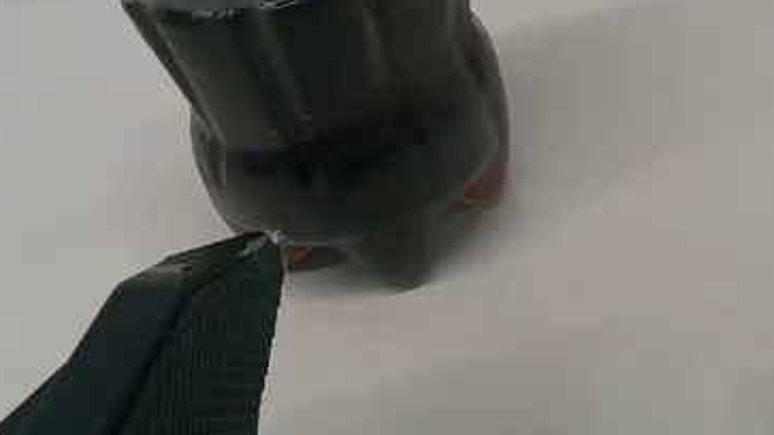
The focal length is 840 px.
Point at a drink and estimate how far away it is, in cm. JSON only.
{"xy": [350, 114], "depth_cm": 14.8}
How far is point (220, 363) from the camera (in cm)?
8.0
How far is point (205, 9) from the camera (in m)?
0.130
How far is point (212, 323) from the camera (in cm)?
7.8
